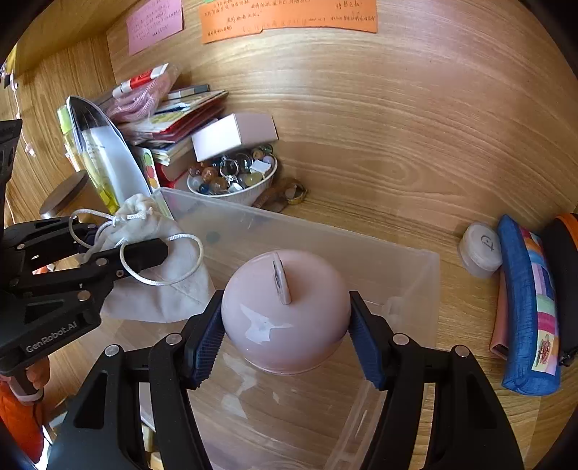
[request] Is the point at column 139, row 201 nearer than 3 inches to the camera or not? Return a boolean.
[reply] False
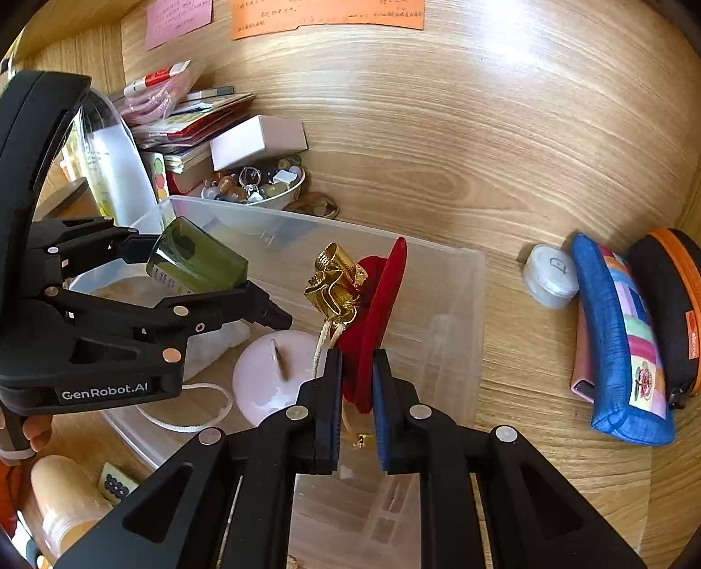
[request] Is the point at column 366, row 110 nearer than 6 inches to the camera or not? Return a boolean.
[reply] False
